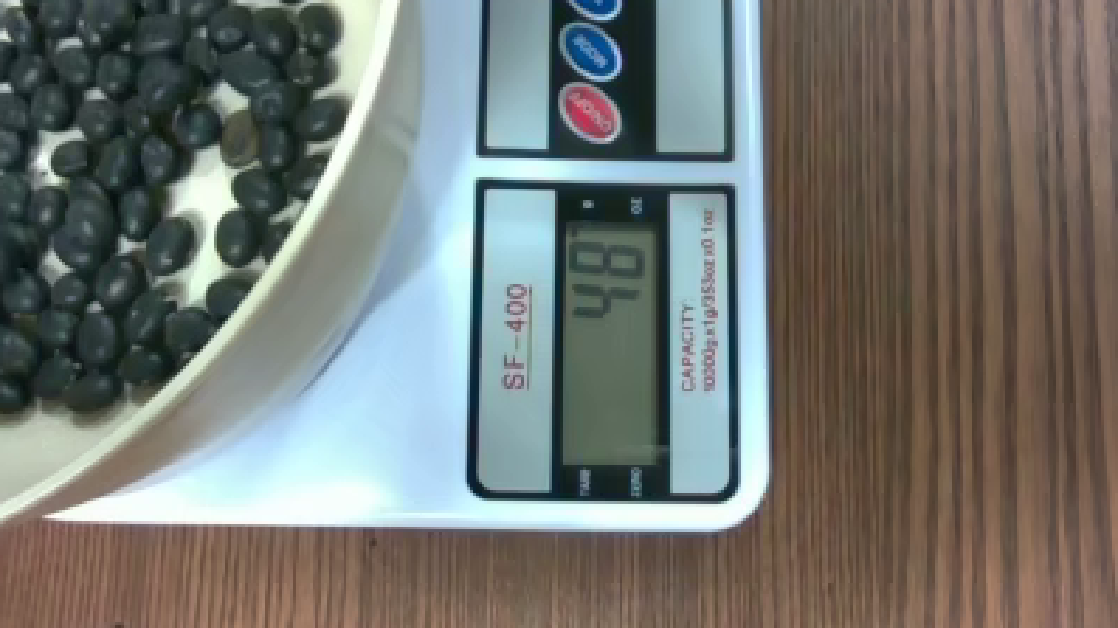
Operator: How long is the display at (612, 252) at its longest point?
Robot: It comes to about 5.2 centimeters.
